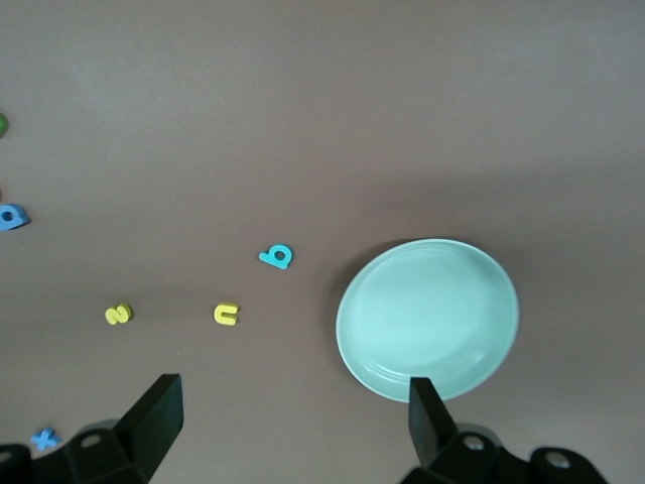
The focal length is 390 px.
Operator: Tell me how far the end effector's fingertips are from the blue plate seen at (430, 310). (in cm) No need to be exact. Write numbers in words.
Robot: Thirty-one centimetres.
